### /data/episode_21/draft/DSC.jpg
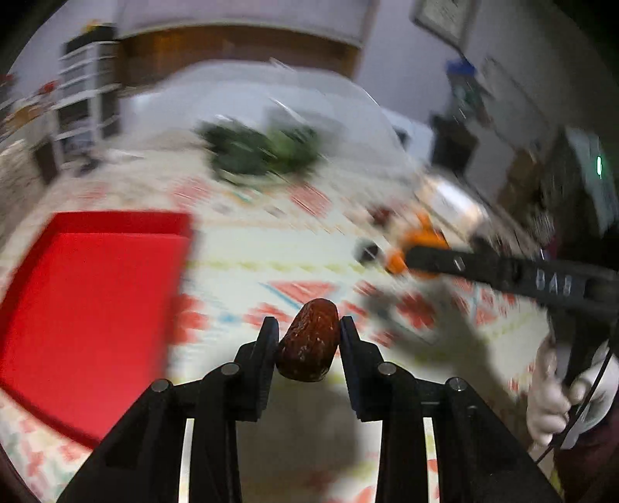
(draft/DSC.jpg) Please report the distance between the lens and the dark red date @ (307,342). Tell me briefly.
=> The dark red date @ (307,342) is at a depth of 10.0cm.
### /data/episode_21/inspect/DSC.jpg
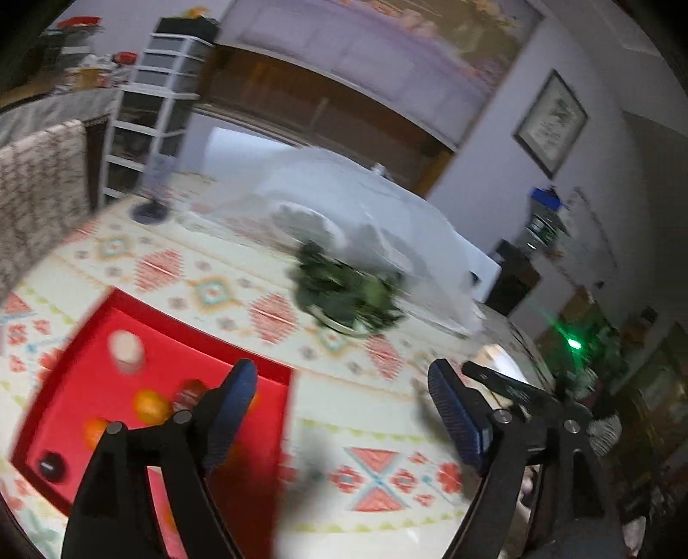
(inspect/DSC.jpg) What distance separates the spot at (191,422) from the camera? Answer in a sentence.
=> Relative to the camera, the spot at (191,422) sits at a depth of 6.8cm.
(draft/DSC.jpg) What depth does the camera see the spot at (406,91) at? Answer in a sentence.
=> The distance from the camera to the spot at (406,91) is 119.4cm.
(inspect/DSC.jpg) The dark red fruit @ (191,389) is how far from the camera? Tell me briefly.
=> The dark red fruit @ (191,389) sits 19.4cm from the camera.
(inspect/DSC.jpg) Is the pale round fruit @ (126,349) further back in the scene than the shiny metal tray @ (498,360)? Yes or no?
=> No.
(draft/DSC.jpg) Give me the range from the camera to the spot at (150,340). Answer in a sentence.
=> The photo places the spot at (150,340) at a depth of 15.3cm.
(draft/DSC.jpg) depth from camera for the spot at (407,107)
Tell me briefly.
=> From the lens, the spot at (407,107) is about 128.5cm away.
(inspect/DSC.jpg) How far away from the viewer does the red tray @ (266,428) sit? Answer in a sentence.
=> Relative to the camera, the red tray @ (266,428) sits at a depth of 23.0cm.
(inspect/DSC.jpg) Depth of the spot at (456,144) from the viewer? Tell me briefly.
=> The spot at (456,144) is at a depth of 123.1cm.
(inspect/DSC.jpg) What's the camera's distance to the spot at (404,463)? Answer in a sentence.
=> The distance between the camera and the spot at (404,463) comes out to 26.9cm.
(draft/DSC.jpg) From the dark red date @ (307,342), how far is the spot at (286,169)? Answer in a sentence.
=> The distance separating the dark red date @ (307,342) and the spot at (286,169) is roughly 31.3cm.
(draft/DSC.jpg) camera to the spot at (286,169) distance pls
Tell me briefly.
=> The depth of the spot at (286,169) is 35.4cm.
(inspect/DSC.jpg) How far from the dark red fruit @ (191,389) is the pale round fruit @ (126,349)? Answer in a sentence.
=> The 3D distance between the pale round fruit @ (126,349) and the dark red fruit @ (191,389) comes to 7.4cm.
